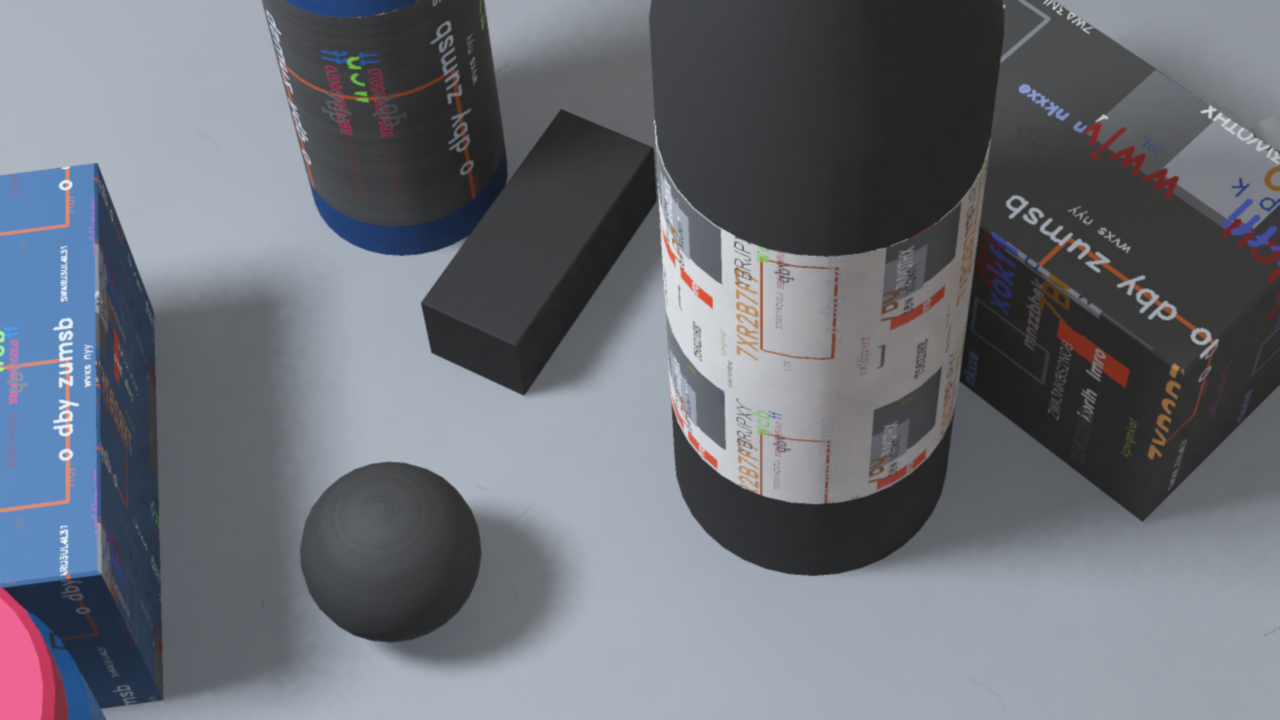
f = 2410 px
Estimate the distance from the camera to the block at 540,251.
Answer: 68.0 centimeters
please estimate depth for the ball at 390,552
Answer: 61.0 centimeters
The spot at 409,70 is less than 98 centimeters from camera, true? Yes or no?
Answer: yes
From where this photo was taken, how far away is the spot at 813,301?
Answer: 54.0 centimeters
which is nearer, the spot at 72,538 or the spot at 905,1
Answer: the spot at 905,1
